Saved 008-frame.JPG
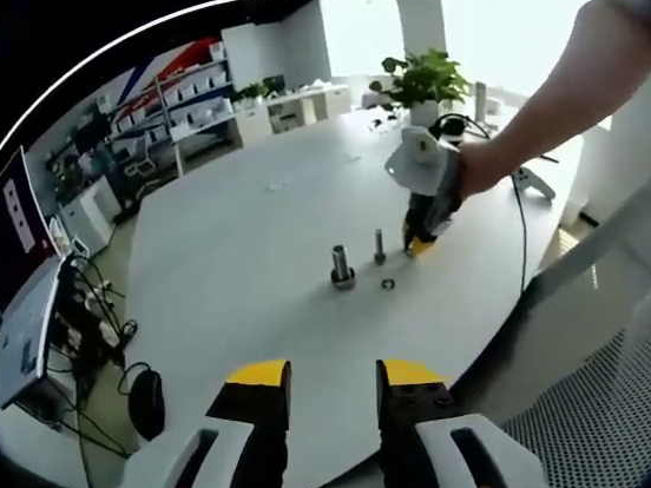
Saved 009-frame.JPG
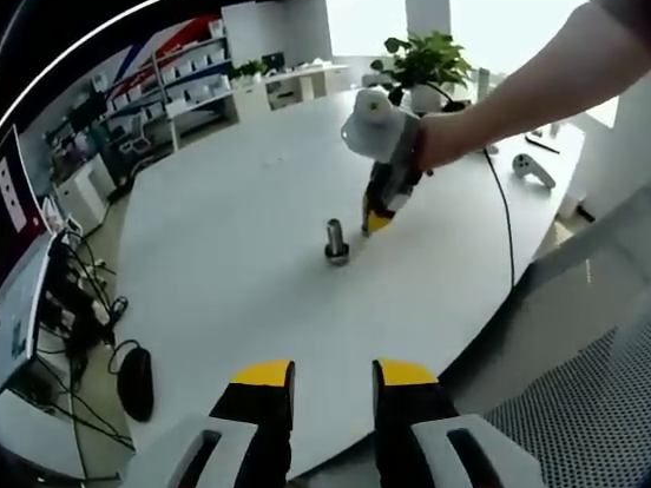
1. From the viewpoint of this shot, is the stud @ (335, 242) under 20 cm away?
no
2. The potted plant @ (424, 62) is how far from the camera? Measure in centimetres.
approx. 71.7 cm
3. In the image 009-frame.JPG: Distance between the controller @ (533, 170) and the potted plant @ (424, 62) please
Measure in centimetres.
approx. 59.7 cm
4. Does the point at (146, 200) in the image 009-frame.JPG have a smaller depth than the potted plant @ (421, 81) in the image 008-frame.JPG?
yes
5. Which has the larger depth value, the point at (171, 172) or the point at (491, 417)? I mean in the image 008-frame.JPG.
the point at (171, 172)
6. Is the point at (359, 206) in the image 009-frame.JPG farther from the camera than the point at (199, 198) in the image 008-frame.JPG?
no
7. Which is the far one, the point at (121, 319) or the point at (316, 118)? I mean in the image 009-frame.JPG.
the point at (316, 118)
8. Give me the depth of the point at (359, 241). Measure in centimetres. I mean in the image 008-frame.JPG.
approx. 43.6 cm
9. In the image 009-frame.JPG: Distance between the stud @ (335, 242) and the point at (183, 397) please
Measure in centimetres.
approx. 29.0 cm
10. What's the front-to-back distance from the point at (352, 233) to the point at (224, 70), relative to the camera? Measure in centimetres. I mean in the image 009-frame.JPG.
approx. 350.2 cm
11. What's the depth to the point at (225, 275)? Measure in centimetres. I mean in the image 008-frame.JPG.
approx. 42.6 cm
